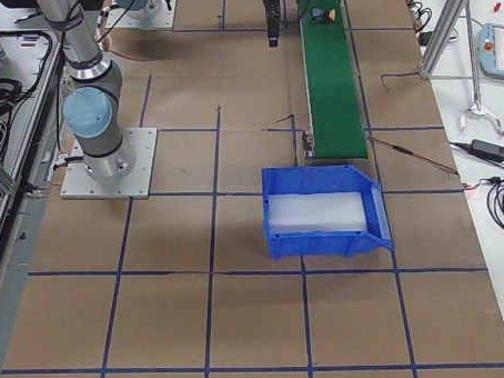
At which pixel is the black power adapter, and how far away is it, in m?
(495, 151), 1.315 m
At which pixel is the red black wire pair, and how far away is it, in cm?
(400, 149), 125.4 cm
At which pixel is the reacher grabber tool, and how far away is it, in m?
(476, 108), 1.425 m
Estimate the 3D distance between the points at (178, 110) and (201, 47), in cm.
31.5
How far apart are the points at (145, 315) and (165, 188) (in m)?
0.372
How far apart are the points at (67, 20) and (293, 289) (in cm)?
82.9
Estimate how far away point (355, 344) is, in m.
0.972
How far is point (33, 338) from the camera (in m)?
0.983
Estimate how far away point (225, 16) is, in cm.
157.8
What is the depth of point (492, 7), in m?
1.713
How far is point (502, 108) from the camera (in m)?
1.439
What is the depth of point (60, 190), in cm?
118.3
